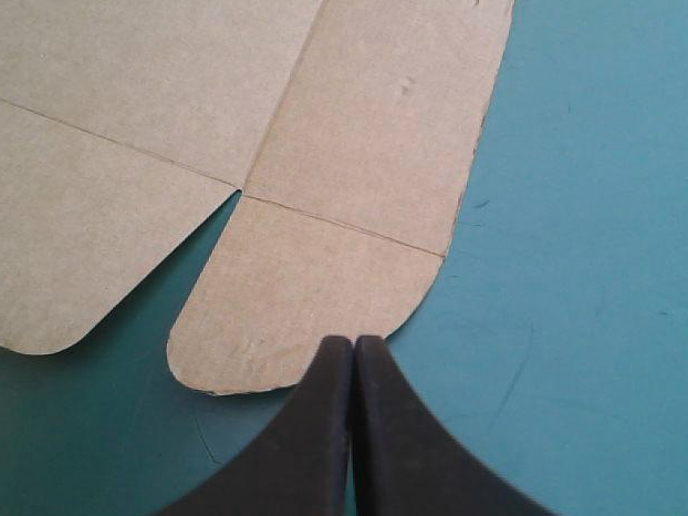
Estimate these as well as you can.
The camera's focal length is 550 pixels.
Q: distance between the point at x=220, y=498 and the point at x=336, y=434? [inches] 0.9 inches.
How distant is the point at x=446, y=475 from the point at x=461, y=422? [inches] 4.7 inches.
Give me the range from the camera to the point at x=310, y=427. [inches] 3.3 inches.
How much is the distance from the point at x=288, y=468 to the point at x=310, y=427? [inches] 0.4 inches.
